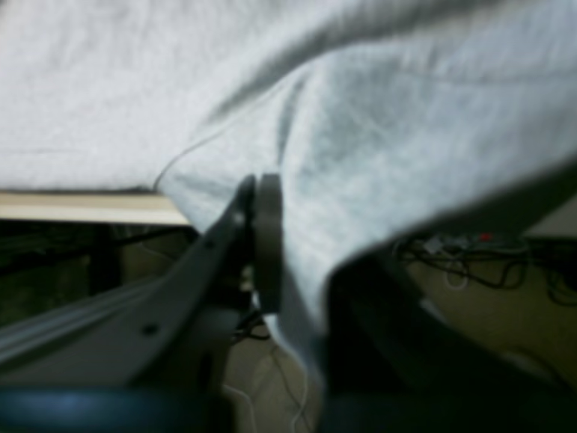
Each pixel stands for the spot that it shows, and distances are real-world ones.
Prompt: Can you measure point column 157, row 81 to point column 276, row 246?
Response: 5.8 in

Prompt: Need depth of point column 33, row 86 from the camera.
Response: 9.4 in

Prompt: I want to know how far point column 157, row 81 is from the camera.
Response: 7.5 in

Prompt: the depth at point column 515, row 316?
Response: 29.0 in

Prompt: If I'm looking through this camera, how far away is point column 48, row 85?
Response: 9.2 in

